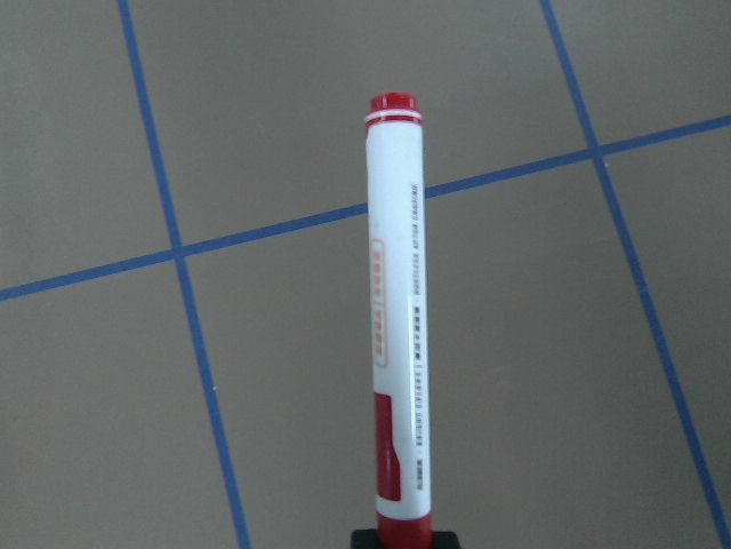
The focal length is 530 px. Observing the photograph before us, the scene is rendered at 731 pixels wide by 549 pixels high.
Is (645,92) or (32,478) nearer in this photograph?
(32,478)

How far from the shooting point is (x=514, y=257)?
1.594 feet

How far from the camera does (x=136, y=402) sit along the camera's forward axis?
47.5 cm

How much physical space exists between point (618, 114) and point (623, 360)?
230 millimetres

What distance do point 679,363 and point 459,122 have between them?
29.3 cm

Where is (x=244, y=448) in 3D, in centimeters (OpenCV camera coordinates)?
(-10.7, 15.2, 46.9)

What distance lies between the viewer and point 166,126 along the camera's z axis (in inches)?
19.83

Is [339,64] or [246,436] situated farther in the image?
[339,64]

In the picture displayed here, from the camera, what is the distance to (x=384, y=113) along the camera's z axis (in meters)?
0.142

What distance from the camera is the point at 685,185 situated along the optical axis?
0.491m

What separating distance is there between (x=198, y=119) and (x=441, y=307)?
0.291 meters

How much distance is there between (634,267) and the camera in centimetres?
48.2

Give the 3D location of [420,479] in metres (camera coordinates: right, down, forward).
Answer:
(0.015, 0.056, 0.146)

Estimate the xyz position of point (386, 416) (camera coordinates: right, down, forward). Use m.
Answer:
(0.006, 0.039, 0.146)

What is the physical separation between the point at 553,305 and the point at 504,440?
0.128 meters

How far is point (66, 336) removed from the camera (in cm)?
48.1

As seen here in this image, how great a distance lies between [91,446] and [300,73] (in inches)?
15.45

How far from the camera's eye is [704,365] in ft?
1.542

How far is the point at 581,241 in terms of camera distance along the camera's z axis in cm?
48.7

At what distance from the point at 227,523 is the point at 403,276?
40.3cm
